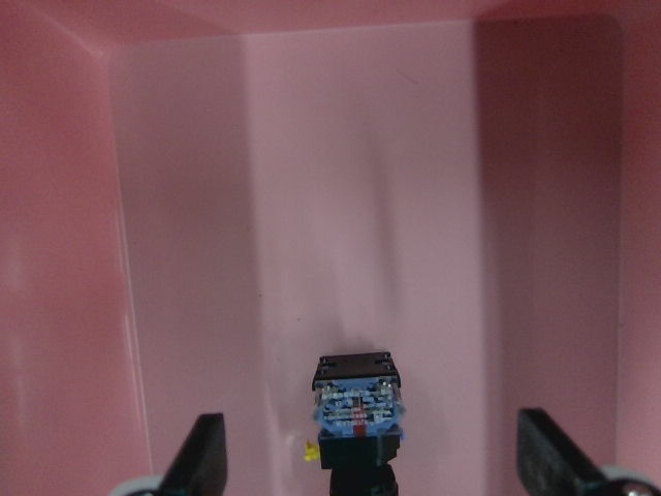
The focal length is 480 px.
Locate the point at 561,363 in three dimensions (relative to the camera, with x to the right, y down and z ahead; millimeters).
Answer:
(103, 51, 214)

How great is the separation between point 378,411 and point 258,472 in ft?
0.248

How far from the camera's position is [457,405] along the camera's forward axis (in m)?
0.217

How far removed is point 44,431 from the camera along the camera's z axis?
15.5 cm

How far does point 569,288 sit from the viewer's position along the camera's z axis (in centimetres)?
21.0

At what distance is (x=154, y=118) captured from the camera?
0.204 m

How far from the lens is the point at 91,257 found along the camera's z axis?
0.189m

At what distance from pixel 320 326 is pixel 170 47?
135mm

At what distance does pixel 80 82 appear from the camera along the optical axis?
186 millimetres

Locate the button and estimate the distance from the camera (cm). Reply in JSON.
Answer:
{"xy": [356, 414], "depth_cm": 18.7}

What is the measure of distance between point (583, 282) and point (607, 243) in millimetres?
20

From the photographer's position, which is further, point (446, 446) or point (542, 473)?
point (446, 446)

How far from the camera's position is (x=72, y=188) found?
17.8 cm

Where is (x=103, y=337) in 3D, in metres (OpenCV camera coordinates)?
(-0.093, 0.036, 0.195)

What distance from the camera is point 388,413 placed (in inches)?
7.34

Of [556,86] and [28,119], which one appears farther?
[556,86]

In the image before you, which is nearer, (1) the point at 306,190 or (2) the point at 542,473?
(2) the point at 542,473

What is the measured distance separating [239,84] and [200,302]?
0.314 ft
